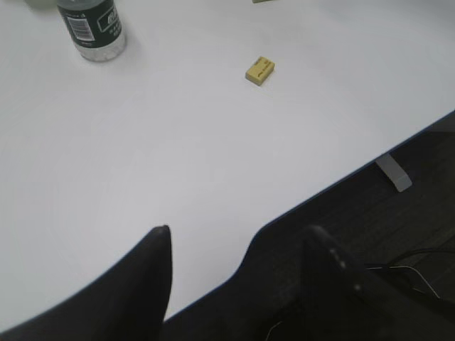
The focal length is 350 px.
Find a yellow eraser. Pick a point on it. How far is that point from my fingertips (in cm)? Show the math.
Where the fingertips would meet: at (235, 260), depth ≈ 12.0 cm
Yellow eraser: at (263, 67), depth ≈ 40.2 cm
Forward = object depth - fingertip depth = 40.2 - 12.0 = 28.2 cm
Right of the fingertips ≈ 3.9 cm
Down from the fingertips ≈ -13.8 cm
Distance = √(forward² + right² + down²) = √(28.2² + 3.9² + (-13.8)²) = 31.6 cm
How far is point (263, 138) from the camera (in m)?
0.372
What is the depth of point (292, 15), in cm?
46.0
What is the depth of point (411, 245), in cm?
98.7
